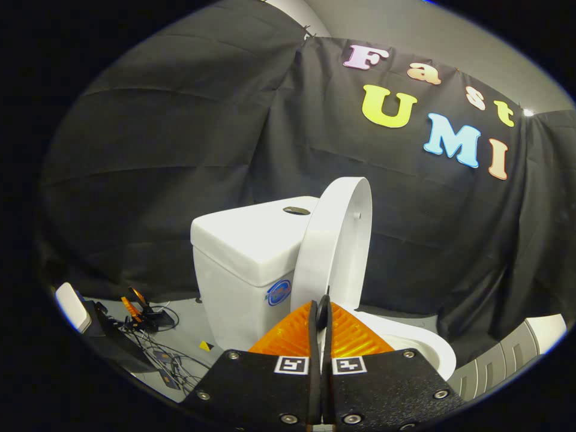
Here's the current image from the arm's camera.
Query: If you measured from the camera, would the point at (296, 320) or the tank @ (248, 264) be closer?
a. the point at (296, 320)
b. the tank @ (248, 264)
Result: a
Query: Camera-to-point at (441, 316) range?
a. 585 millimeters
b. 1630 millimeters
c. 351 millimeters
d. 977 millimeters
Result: d
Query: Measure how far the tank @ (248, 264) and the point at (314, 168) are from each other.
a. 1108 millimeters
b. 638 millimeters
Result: a
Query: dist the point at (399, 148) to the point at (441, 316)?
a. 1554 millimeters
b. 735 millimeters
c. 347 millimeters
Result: a
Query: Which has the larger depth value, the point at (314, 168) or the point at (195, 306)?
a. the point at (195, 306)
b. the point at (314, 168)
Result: b
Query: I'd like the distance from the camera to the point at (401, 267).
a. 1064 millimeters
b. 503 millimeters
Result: a
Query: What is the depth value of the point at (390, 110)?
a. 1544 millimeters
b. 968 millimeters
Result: b
